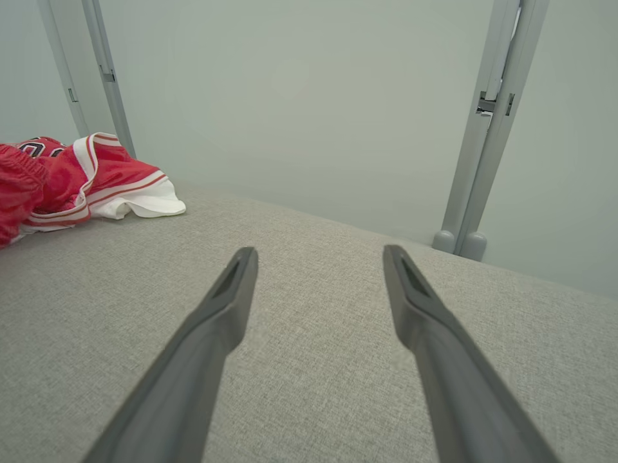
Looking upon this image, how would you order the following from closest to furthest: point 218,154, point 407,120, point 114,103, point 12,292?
1. point 12,292
2. point 407,120
3. point 218,154
4. point 114,103

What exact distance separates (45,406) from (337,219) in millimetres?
603

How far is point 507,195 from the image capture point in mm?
553

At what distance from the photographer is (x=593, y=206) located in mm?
496

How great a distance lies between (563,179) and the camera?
0.50 meters

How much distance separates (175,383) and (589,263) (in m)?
0.70

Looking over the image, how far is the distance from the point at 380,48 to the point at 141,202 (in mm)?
455

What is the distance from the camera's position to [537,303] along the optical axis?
27.2 cm

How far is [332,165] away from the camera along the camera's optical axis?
67.4cm

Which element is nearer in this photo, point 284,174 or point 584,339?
point 584,339

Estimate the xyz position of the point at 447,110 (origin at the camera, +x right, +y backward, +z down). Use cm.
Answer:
(23.6, -52.8, -20.4)

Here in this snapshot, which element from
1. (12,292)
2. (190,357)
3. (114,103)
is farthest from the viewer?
(114,103)

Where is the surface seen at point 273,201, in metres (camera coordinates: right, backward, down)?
(-0.088, -0.794, -0.075)

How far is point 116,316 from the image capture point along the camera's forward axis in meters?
0.24

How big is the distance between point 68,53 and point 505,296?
3.514 feet

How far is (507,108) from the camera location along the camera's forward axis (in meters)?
0.49

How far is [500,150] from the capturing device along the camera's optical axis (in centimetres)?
52.6

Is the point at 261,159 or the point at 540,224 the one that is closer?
the point at 540,224

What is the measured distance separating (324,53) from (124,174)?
0.41 m

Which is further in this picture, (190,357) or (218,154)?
(218,154)

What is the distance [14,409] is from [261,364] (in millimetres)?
147

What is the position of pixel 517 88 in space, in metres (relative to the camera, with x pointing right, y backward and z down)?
(0.324, -0.477, -0.222)

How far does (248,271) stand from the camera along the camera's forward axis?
0.309 ft
